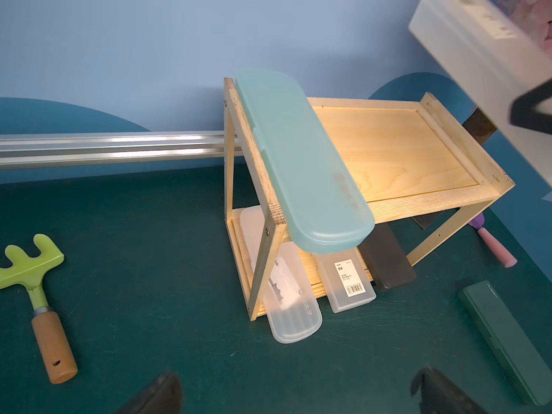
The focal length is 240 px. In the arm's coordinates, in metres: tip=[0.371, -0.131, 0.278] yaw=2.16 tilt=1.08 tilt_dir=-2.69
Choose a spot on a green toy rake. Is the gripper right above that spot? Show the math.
Green toy rake: at (27, 269)
Spot straight below the gripper: (248, 397)
Offset right in the picture ≈ -0.287 m
Offset up in the picture ≈ 0.123 m
Picture right, in the arm's axes = (cos(yaw), sin(yaw)) = (cos(2.16), sin(2.16)) = (-0.556, 0.831)
Picture up, in the arm's axes = (-sin(yaw), cos(yaw)) = (-0.831, -0.556)
Move = offset right × picture right + offset up × picture up = -0.287 × (-0.556, 0.831) + 0.123 × (-0.831, -0.556) = (0.057, -0.307) m
Target = tip + move = (0.371, -0.131) + (0.057, -0.307) = (0.428, -0.438) m
Length of the move = √(0.057² + (-0.307)²) = 0.312 m
Lined up (within 0.02 m)? 0.312 ≥ 0.02, so no
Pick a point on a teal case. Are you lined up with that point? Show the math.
Teal case: at (330, 218)
Spot straight below the gripper: (248, 397)
Offset right in the picture ≈ 0.031 m
Offset up in the picture ≈ 0.096 m
Picture right, in the arm's axes = (cos(yaw), sin(yaw)) = (cos(2.16), sin(2.16)) = (-0.556, 0.831)
Picture up, in the arm's axes = (-sin(yaw), cos(yaw)) = (-0.831, -0.556)
Move = offset right × picture right + offset up × picture up = 0.031 × (-0.556, 0.831) + 0.096 × (-0.831, -0.556) = (-0.097, -0.028) m
Target = tip + move = (0.371, -0.131) + (-0.097, -0.028) = (0.274, -0.159) m
Length of the move = √((-0.097)² + (-0.028)²) = 0.101 m
Lined up (within 0.02 m)? 0.101 ≥ 0.02, so no
